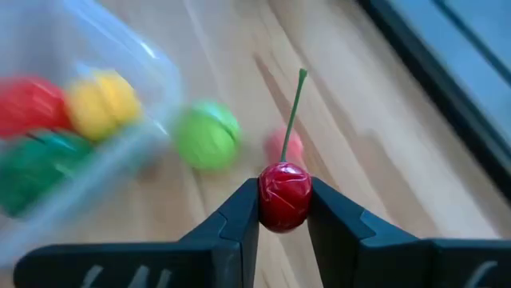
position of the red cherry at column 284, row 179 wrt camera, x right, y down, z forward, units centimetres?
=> (0.9, 1.2, 9.2)
